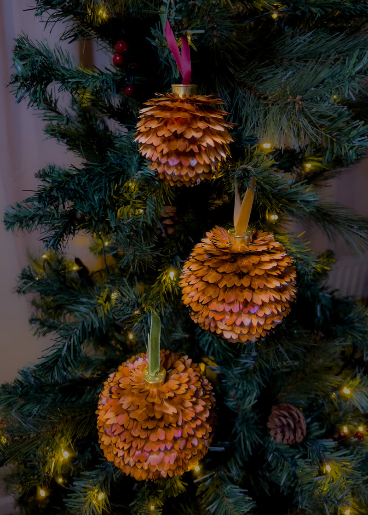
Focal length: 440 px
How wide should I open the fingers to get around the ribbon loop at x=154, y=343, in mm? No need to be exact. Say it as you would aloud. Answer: nine millimetres
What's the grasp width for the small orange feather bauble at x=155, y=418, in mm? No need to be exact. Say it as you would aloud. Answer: ninety-eight millimetres
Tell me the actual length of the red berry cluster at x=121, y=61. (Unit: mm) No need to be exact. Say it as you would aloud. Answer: forty-four millimetres
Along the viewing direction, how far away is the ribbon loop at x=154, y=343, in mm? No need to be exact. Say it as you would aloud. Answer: three hundred fifty millimetres
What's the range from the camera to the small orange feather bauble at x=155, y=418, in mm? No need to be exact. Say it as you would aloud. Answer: three hundred fifty-three millimetres
